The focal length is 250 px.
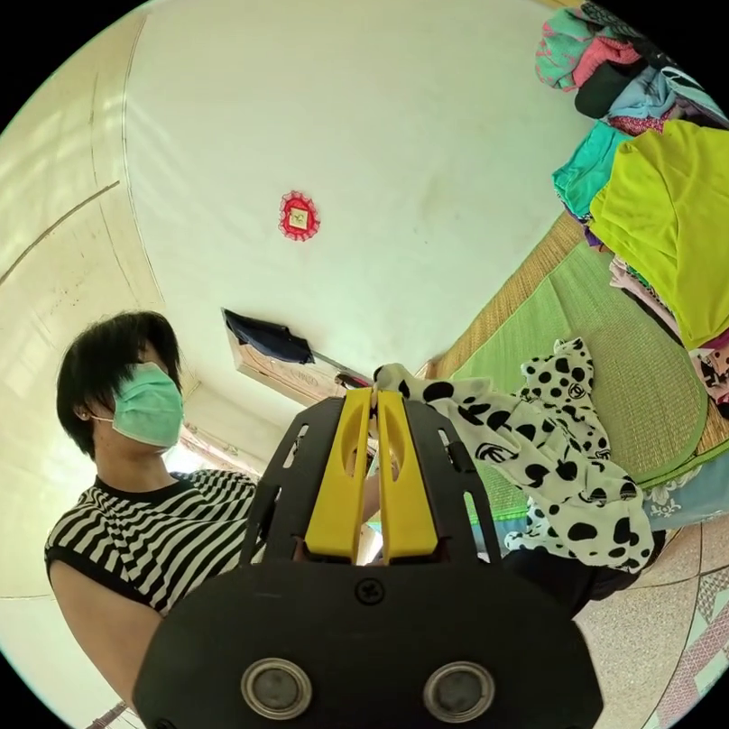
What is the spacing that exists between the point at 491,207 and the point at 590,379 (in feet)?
2.719

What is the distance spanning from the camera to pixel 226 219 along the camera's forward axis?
1.320 m

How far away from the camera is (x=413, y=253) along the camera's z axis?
3.801 ft

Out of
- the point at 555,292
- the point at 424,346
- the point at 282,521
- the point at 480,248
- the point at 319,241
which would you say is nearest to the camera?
the point at 282,521

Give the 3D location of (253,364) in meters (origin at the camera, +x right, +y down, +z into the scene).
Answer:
(-1.311, -0.017, 2.816)

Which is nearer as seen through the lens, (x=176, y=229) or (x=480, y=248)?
(x=480, y=248)

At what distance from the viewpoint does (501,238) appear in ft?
3.067

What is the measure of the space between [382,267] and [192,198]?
52.35 inches

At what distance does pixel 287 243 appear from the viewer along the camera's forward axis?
1.355 m

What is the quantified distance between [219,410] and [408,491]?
4318mm

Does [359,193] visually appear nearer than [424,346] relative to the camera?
Yes

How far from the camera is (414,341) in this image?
1581 millimetres

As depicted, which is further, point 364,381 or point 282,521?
point 364,381

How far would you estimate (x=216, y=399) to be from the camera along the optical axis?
3687 millimetres

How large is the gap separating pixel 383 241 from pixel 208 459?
146.99 inches

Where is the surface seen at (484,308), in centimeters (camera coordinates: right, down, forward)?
(61.1, -30.2, 120.5)

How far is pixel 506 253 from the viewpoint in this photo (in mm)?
973

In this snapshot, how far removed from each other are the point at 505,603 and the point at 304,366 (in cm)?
240.4

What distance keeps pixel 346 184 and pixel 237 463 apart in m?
3.700

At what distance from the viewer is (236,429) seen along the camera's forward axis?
3.598 m

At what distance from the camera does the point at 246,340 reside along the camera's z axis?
6.619 ft

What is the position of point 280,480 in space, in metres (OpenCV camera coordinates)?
(-0.027, 0.035, 0.071)

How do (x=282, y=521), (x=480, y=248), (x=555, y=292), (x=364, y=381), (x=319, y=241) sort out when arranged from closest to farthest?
(x=282, y=521), (x=555, y=292), (x=480, y=248), (x=319, y=241), (x=364, y=381)
